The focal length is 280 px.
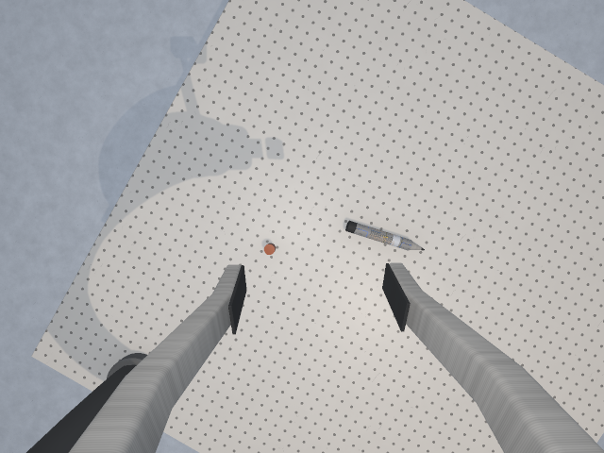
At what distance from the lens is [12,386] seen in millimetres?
1331

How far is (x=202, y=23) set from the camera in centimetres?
124.8

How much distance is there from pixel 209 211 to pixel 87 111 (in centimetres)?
126.0

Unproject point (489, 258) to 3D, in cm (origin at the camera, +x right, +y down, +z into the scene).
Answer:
(31.6, 5.3, 46.6)

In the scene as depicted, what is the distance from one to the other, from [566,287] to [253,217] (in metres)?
0.542

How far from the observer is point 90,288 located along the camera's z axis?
474 mm

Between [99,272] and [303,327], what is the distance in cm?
36.2

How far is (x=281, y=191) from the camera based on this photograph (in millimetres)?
464

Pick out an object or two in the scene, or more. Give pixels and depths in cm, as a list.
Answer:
- cap (269, 248): 45.0 cm
- marker (381, 236): 44.7 cm

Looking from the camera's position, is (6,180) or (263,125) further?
(6,180)

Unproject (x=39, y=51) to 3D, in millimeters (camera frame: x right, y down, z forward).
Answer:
(-1199, -799, 1260)

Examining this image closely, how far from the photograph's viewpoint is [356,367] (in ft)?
1.562

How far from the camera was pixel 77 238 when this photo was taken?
4.252ft

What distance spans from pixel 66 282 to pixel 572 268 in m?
1.790

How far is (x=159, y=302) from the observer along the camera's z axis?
1.556 ft

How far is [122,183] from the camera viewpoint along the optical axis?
50.51 inches

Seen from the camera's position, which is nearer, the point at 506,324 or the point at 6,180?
the point at 506,324
